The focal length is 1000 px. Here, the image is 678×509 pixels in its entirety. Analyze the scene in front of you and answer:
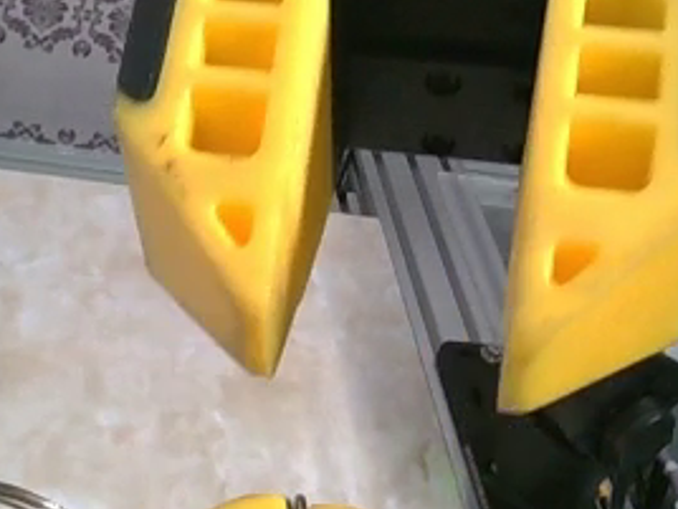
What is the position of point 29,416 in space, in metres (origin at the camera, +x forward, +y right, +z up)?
(0.519, -0.163, -0.084)

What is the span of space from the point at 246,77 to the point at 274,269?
0.03m

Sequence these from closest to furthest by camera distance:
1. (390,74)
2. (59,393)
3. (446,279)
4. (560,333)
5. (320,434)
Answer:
1. (560,333)
2. (390,74)
3. (59,393)
4. (320,434)
5. (446,279)

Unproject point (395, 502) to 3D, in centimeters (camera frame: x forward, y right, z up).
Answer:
(55.4, 3.0, -13.4)

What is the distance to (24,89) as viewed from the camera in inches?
28.18

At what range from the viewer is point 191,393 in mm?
563

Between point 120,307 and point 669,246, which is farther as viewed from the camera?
point 120,307

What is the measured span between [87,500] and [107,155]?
301 mm

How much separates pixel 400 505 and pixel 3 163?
350 millimetres

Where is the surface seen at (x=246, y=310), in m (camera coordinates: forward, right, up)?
(0.123, -0.011, -0.007)

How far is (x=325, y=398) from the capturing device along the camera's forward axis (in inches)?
23.34

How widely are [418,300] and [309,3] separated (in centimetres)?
55.2

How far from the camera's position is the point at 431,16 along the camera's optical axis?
17.5 cm

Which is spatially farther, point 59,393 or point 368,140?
point 59,393

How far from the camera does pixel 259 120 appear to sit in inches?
5.31

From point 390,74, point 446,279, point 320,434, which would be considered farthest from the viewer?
point 446,279

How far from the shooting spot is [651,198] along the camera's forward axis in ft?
0.40

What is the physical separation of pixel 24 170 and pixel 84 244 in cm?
8.4

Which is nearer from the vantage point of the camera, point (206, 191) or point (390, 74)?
point (206, 191)

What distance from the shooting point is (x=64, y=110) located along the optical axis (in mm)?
733

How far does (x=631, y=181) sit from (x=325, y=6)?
49 millimetres

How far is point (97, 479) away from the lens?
0.50 meters

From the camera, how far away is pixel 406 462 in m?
0.58
